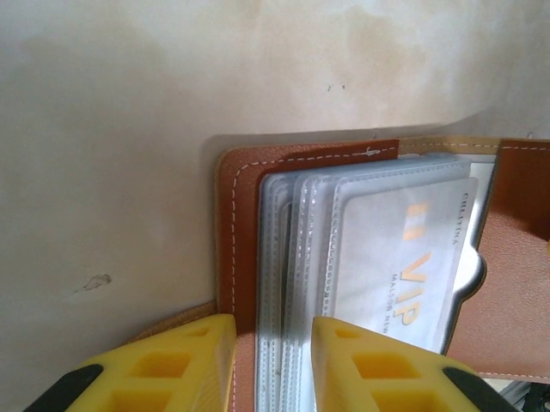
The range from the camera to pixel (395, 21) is 0.091m.
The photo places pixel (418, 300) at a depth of 0.113m.
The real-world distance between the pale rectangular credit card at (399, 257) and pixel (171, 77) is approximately 0.079m.
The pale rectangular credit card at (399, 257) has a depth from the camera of 0.101m.
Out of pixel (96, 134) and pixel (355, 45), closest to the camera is pixel (96, 134).
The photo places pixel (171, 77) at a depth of 0.068m.
